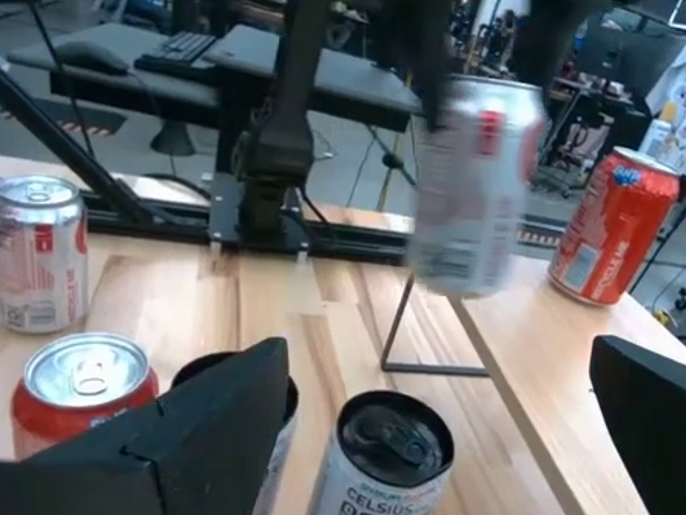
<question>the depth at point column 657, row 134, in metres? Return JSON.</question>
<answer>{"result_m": 4.224}</answer>
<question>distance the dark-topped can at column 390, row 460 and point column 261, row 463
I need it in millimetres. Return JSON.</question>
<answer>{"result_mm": 130}</answer>
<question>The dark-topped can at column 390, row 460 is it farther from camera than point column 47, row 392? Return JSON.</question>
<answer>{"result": false}</answer>
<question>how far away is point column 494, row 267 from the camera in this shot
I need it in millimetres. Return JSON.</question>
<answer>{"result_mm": 294}</answer>
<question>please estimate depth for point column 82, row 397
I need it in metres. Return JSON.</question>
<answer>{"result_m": 0.251}</answer>
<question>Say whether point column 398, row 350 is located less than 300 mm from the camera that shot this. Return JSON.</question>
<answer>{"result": false}</answer>
